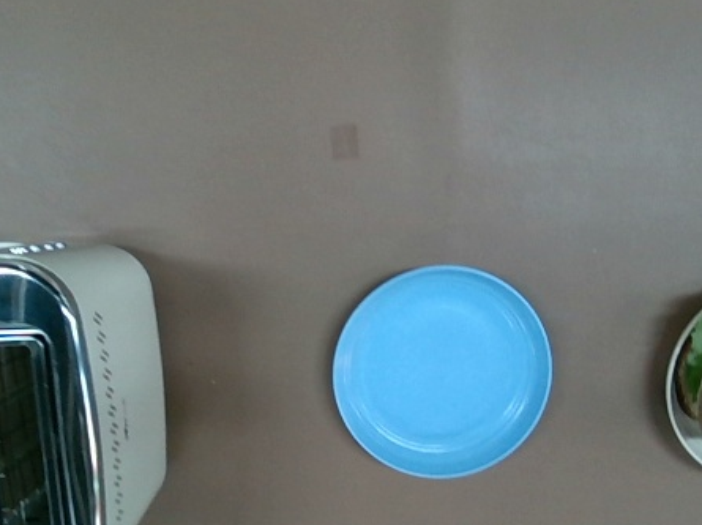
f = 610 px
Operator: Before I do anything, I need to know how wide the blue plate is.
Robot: The width of the blue plate is 0.199 meters.
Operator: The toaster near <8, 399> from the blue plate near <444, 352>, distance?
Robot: The vector from the toaster near <8, 399> to the blue plate near <444, 352> has a length of 0.358 meters.
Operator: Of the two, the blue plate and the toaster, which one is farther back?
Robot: Looking at the blue plate and the toaster, the one further back is the blue plate.
